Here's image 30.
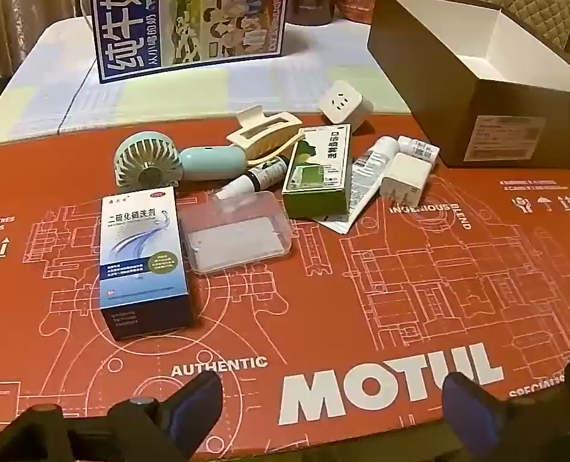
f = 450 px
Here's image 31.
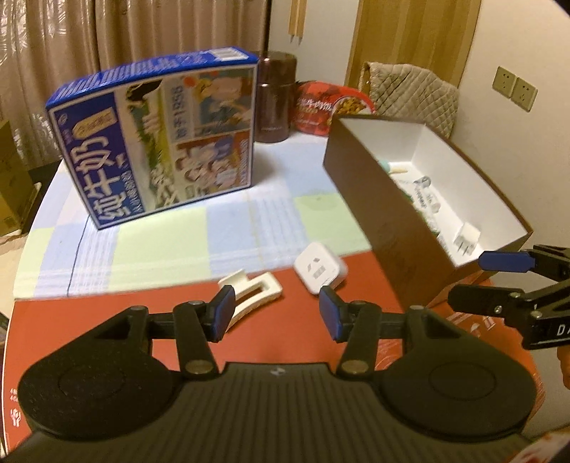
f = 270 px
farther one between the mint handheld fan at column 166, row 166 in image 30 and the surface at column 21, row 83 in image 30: The surface at column 21, row 83 in image 30
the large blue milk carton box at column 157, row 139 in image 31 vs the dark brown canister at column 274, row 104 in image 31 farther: The dark brown canister
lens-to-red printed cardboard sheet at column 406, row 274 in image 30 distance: 0.371 metres
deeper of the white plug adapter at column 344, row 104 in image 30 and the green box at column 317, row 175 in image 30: The white plug adapter
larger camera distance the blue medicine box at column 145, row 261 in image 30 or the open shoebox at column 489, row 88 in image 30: The open shoebox
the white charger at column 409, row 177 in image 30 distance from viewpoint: 0.426 metres
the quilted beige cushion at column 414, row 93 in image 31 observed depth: 0.637 metres
